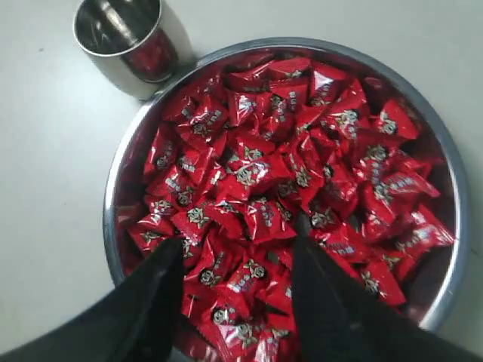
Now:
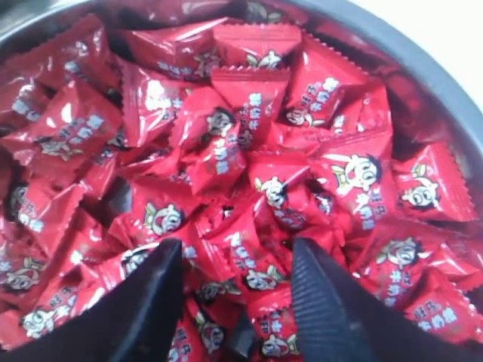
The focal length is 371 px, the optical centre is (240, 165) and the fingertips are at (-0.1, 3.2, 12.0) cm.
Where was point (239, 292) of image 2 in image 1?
[297, 191]
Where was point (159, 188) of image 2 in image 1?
[250, 140]
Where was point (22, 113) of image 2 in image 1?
[185, 115]
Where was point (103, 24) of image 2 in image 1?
[218, 72]
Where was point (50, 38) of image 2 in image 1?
[197, 79]
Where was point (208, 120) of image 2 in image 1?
[271, 99]
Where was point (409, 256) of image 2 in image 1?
[382, 156]
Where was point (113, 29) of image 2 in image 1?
[223, 74]
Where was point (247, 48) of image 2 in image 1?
[285, 71]
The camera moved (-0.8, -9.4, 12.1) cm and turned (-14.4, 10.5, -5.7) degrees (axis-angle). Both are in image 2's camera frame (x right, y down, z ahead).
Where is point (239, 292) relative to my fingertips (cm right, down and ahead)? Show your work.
Match in image 1: (297, 191)
Lens distortion: small
Corrected for the turn = (297, 191) rotated by (14.4, -10.5, 5.7) degrees = (230, 99)
Parallax in y = 99 - 292 = -193 px
Pixels from centre = 99 - 165 = -66 px
Depth = (focal length · move down - pixels from centre · move ahead) / parallax = (371 · (-9.4) - (-66) · 12.1) / (-193) = (-3487.4 - (-798.6)) / (-193) = -2688.8 / (-193) = 13.9 cm
Right of the camera = (x - centre x) · depth / focal length = (239 - 240) · 13.9 / 371 = 0.0 cm
Down from the camera = (y - centre y) · depth / focal length = (292 - 165) · 13.9 / 371 = 4.8 cm
From the fingertips = (right, down, depth) - fingertips = (0.0, 4.8, 13.9) - (-0.1, 3.2, 12.0) = (0.1, 1.6, 1.9) cm
Is that point where the fingertips would close? no
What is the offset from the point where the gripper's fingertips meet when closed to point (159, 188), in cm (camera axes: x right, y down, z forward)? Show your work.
Match in image 1: (250, 140)
Lens distortion: small
Corrected for the turn = (250, 140) rotated by (14.4, -10.5, 5.7) degrees = (188, 39)
Parallax in y = 39 - 188 = -149 px
Pixels from centre = 39 - 165 = -126 px
Depth = (focal length · move down - pixels from centre · move ahead) / parallax = (371 · (-9.4) - (-126) · 12.1) / (-149) = (-3487.4 - (-1524.6)) / (-149) = -1962.8 / (-149) = 13.2 cm
Right of the camera = (x - centre x) · depth / focal length = (159 - 240) · 13.2 / 371 = -2.9 cm
Down from the camera = (y - centre y) · depth / focal length = (188 - 165) · 13.2 / 371 = 0.8 cm
From the fingertips = (right, down, depth) - fingertips = (-2.9, 0.8, 13.2) - (-0.1, 3.2, 12.0) = (-2.8, -2.4, 1.2) cm
Is that point where the fingertips would close? no
